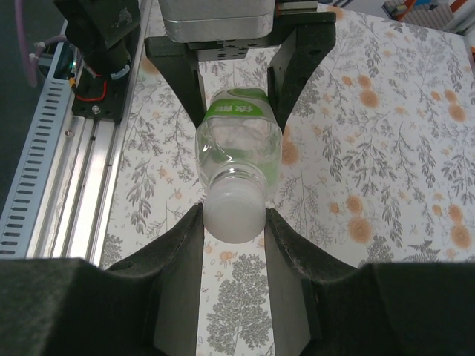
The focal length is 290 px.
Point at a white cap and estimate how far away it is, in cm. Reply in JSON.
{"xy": [234, 203], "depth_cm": 13.8}
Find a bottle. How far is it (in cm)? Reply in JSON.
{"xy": [238, 142], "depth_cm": 17.9}
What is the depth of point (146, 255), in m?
0.085
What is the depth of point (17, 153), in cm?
40.0
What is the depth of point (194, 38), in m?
0.110
